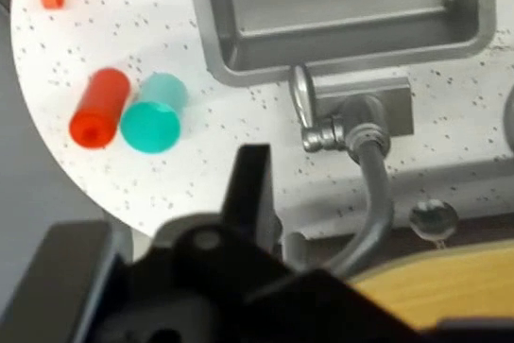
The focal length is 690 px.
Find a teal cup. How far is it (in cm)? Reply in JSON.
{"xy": [150, 124], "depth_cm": 53.3}
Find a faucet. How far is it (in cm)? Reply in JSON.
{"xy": [348, 131], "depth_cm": 54.5}
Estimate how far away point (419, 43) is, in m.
0.59
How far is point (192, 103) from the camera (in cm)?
59.9
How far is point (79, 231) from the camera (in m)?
0.11
